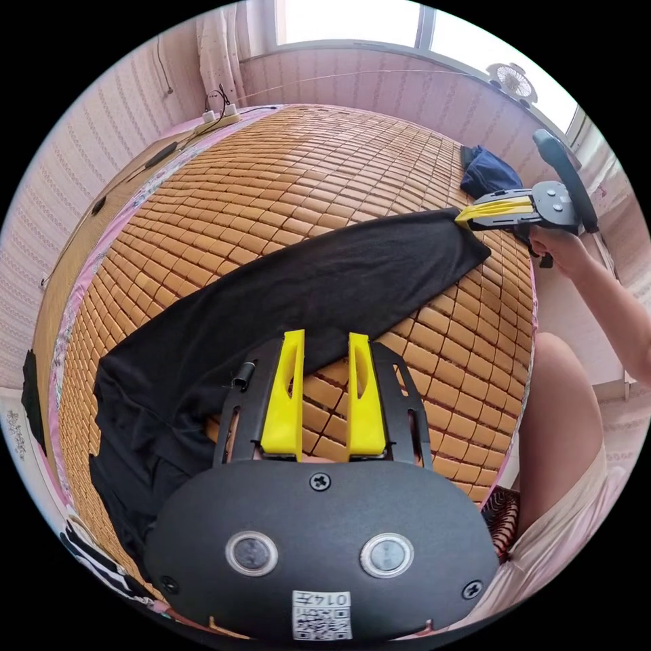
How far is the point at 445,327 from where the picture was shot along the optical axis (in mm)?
187

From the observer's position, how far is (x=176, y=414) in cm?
14.9

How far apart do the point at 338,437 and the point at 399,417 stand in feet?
0.360

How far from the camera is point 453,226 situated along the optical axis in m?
0.221

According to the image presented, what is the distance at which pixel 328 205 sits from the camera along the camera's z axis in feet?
0.756

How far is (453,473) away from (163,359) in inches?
13.70

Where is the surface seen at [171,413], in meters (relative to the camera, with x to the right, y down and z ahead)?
(-0.167, 0.086, 0.152)

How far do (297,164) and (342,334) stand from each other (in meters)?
0.325

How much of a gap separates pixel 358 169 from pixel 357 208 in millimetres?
117

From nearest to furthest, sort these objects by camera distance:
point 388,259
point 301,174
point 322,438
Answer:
point 322,438 < point 388,259 < point 301,174

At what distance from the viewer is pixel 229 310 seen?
18.3 centimetres

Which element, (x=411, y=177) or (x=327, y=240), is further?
(x=411, y=177)

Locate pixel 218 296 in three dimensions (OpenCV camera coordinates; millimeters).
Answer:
(-119, -40, 187)

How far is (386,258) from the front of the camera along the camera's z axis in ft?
0.657

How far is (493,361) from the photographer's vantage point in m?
0.178

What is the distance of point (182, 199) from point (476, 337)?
21.06 inches

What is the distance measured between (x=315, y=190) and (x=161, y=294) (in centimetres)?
26.6

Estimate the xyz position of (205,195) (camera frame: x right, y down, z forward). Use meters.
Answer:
(-0.222, -0.247, 0.247)

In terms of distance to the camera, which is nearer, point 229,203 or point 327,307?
point 327,307

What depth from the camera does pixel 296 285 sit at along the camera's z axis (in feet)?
0.625

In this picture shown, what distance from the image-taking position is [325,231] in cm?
21.7

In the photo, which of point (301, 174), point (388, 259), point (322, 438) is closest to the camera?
point (322, 438)

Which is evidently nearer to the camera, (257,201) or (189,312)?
(189,312)
